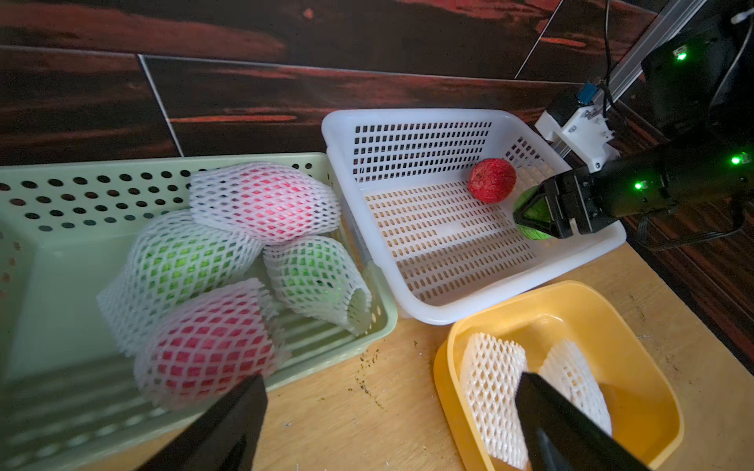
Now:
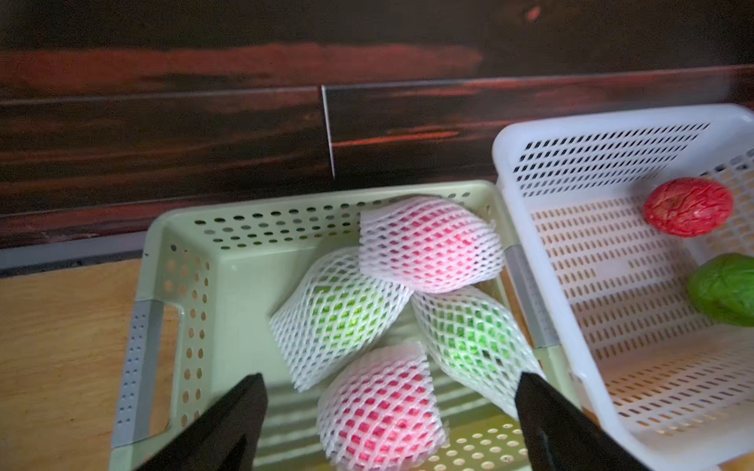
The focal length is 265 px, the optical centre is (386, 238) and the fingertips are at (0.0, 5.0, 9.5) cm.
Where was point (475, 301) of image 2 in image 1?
[310, 238]
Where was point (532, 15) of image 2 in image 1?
[308, 14]
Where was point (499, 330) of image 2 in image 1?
[327, 253]
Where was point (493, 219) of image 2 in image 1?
[330, 182]
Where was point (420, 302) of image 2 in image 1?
[268, 254]
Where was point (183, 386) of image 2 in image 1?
out of view
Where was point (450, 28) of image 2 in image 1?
[244, 15]
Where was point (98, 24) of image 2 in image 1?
out of view
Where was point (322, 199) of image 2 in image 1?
[157, 163]
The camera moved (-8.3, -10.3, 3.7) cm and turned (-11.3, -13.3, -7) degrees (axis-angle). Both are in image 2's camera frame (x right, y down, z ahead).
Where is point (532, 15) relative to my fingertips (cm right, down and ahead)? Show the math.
Same point in image 1: (308, 14)
Lens distortion: small
With the camera's turn undone = (308, 14) rotated by (11.3, 13.3, 7) degrees = (398, -91)
Disparity in x = 398 - 532 = -134 px
Pixels from centre = 398 - 386 = 12 px
Depth = (focal length × move right - pixels from centre × move ahead) / disparity = (265 × (-8.3) - 12 × 3.7) / (-134) = (-2199.5 - 44.4) / (-134) = -2243.9 / (-134) = 16.7 cm
Right of the camera ≈ 9.2 cm
Down from the camera ≈ -13.2 cm
From the fingertips = (right, down, depth) - fingertips = (9.2, -13.2, 16.7) - (0.0, 5.0, 9.5) = (9.2, -18.2, 7.2) cm
Is that point where the fingertips would close? no
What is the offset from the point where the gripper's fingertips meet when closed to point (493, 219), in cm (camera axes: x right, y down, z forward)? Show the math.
Same point in image 1: (330, 182)
Lens distortion: small
With the camera's turn undone = (330, 182) rotated by (11.3, 13.3, 7) degrees = (402, 123)
Disparity in y = 123 - 219 = -96 px
Pixels from centre = 123 - 238 = -115 px
Depth = (focal length × move down - pixels from centre × move ahead) / disparity = (265 × (-10.3) - (-115) × 3.7) / (-96) = (-2729.5 - (-425.5)) / (-96) = -2304 / (-96) = 24.0 cm
Right of the camera = (x - centre x) × depth / focal length = (493 - 386) × 24.0 / 265 = 9.7 cm
Down from the camera = (y - centre y) × depth / focal length = (219 - 238) × 24.0 / 265 = -1.7 cm
From the fingertips = (right, down, depth) - fingertips = (9.7, -1.7, 24.0) - (0.0, 5.0, 9.5) = (9.7, -6.7, 14.5) cm
Is that point where the fingertips would close? no
